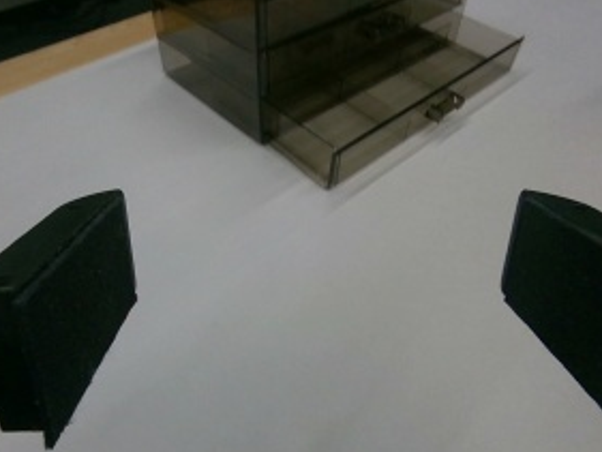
The point at (472, 438) is at a depth of 0.204m.
The camera is separated from the point at (236, 41) by 0.299m.
The actual distance between the point at (472, 438) and the point at (420, 208) is close to 0.141m.
From the look of it, the point at (131, 91) is 0.386m from the camera.
The range from the camera to the point at (315, 39) is 0.315m.
